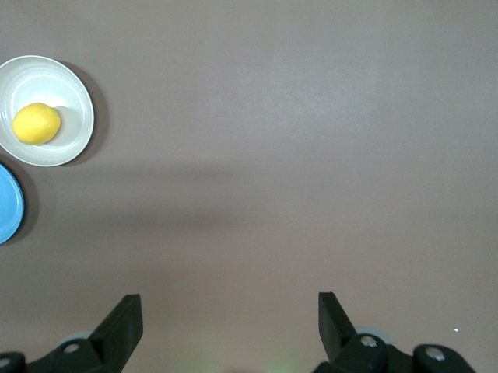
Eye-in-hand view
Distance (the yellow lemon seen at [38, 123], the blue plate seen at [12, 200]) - 18 cm
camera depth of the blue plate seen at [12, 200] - 58 cm
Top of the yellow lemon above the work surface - 7 cm
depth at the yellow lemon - 51 cm
